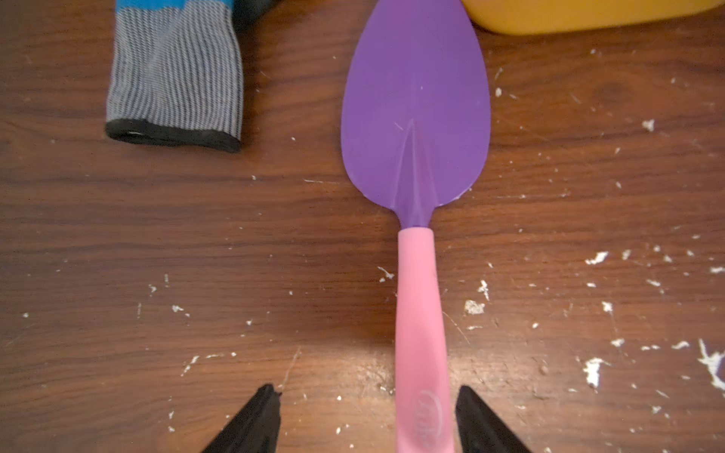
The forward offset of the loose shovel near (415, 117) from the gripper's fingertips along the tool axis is 75 millimeters.
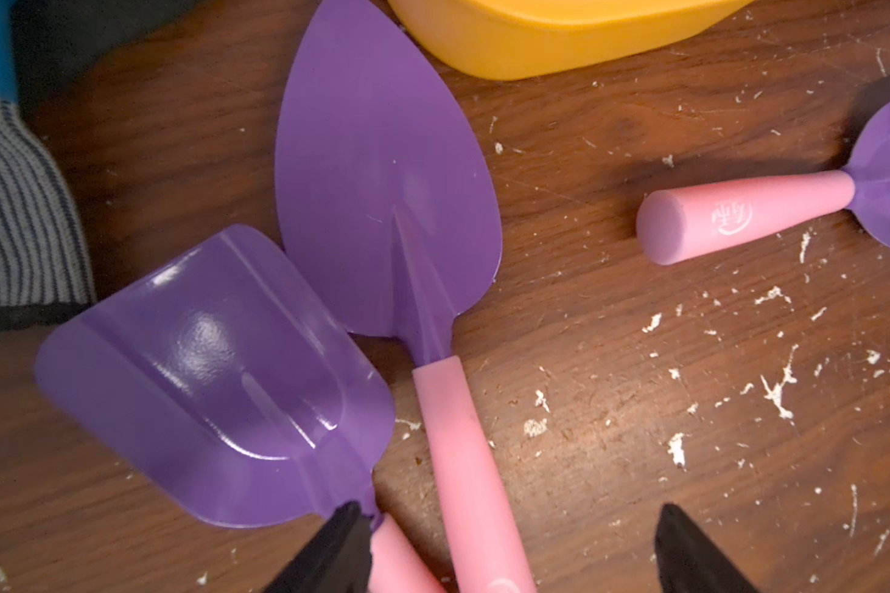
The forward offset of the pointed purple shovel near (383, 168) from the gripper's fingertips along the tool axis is 75 millimeters.
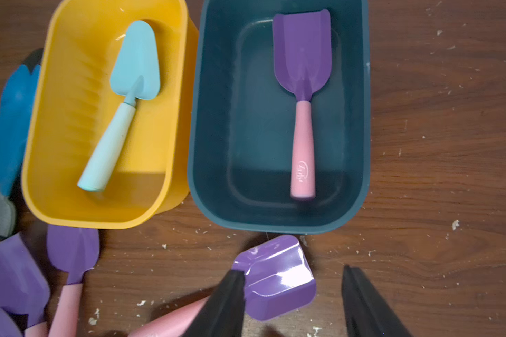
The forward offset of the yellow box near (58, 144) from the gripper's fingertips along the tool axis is 172 millimeters.
